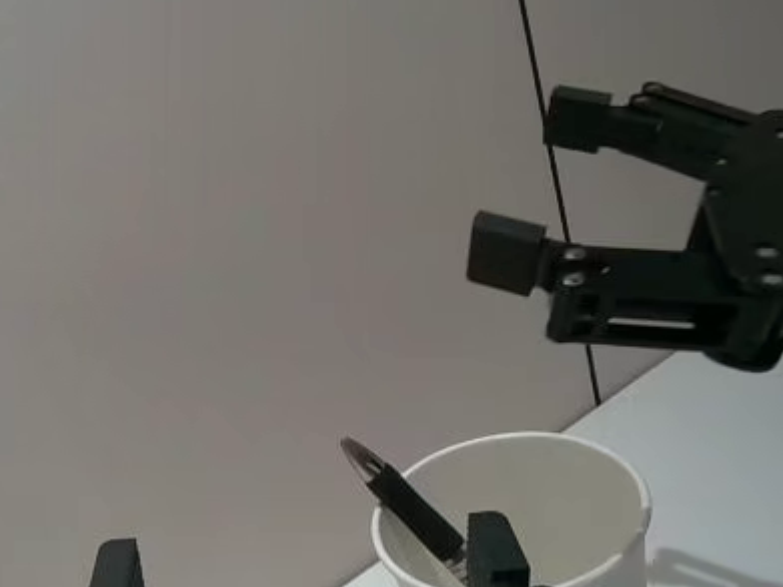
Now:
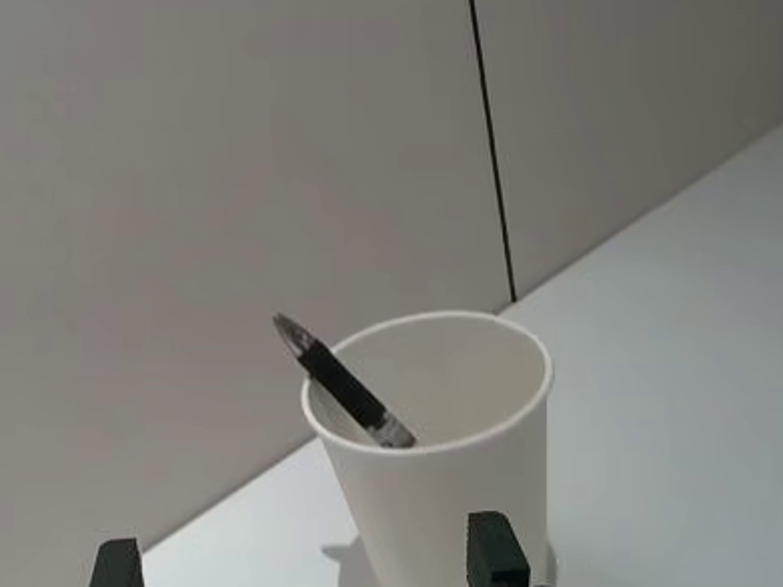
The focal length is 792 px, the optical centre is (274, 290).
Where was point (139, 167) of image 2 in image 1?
[199, 276]
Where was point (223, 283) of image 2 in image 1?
[286, 393]
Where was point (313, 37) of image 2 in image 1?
[376, 139]
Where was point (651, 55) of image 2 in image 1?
hidden
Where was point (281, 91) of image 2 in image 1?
[344, 194]
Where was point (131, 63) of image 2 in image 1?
[191, 172]
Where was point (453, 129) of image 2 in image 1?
hidden
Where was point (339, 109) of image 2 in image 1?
[404, 210]
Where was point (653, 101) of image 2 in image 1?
hidden
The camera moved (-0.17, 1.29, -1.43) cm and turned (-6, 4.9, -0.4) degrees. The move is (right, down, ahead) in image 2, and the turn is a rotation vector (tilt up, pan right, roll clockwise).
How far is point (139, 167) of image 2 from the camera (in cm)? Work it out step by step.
Match in image 1: (199, 276)
Lens distortion: small
With the camera's turn undone = (199, 276) rotated by (6, -4.9, 0.4) degrees = (129, 191)
Parallax in y = 191 - 167 = 24 px
Pixels from centre = 191 - 290 = -99 px
Depth = (focal length * move down - pixels from centre * move ahead) / parallax = (792 * 1.29 - (-99) * (-1.43)) / 24 = (1021.68 - 141.57) / 24 = 880.11 / 24 = 36.7 cm
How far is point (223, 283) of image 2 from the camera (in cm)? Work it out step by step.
Match in image 1: (286, 393)
Lens distortion: small
With the camera's turn undone = (286, 393) rotated by (6, -4.9, 0.4) degrees = (218, 309)
Parallax in y = 309 - 283 = 26 px
Pixels from centre = 309 - 290 = 19 px
Depth = (focal length * move down - pixels from centre * move ahead) / parallax = (792 * 1.29 - 19 * (-1.43)) / 26 = (1021.68 - (-27.17)) / 26 = 1048.85 / 26 = 40.3 cm
